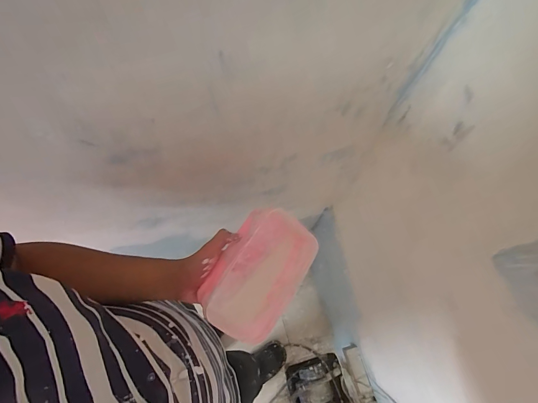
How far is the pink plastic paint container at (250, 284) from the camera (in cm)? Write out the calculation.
Opposite edges: (295, 218), (221, 331)
Real size ≈ 20.9 cm
Size in the image = √((295 - 221)² + (331 - 218)²) = 135 px
Focal length ≈ 310 px
Depth = focal length · real size / size in the image = 310 · 20.9 / 135 = 48.0 cm
